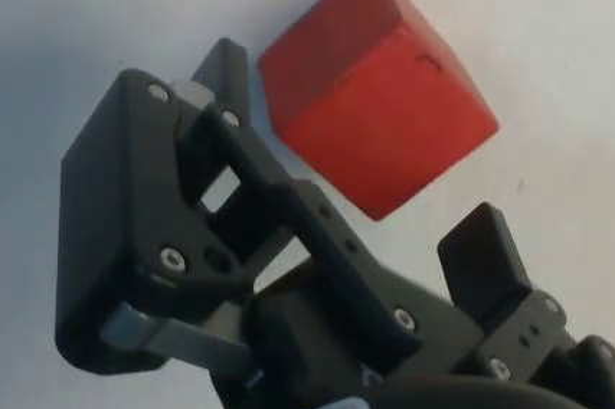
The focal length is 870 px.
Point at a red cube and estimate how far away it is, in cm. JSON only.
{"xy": [376, 88], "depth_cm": 24.8}
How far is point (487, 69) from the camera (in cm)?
30.4
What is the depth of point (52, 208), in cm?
32.3
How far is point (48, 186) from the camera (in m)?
0.317
